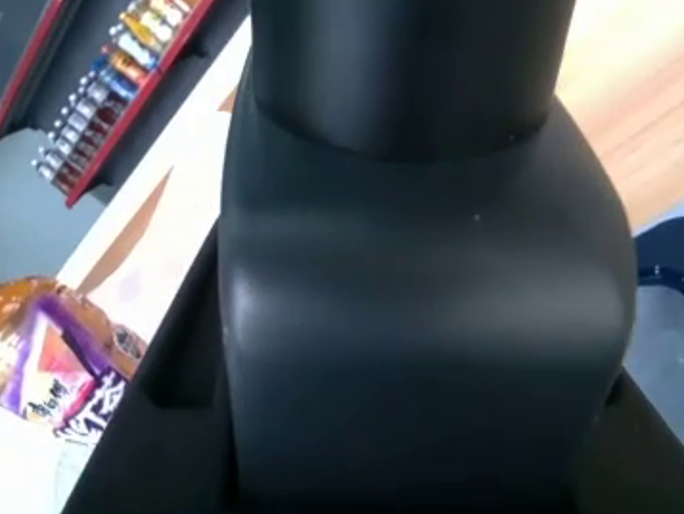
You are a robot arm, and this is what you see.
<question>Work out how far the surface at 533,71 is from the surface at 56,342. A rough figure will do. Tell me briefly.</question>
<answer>I'd say 29 cm.</answer>
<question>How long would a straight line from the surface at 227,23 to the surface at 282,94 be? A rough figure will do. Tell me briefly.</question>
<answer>The distance is about 192 cm.</answer>
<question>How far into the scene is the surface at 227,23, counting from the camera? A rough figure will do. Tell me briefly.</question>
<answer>Maybe 183 cm.</answer>
